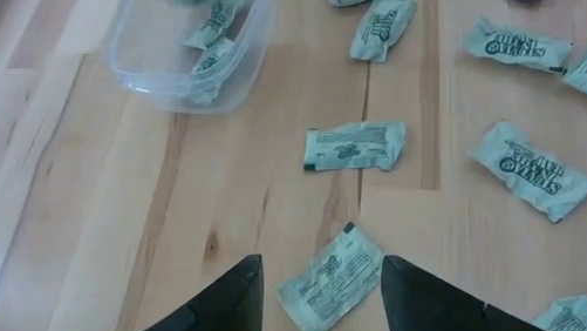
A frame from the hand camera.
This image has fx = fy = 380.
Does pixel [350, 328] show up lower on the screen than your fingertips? yes
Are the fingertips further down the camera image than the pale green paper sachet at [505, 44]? yes
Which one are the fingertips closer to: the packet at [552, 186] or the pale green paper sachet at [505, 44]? packet
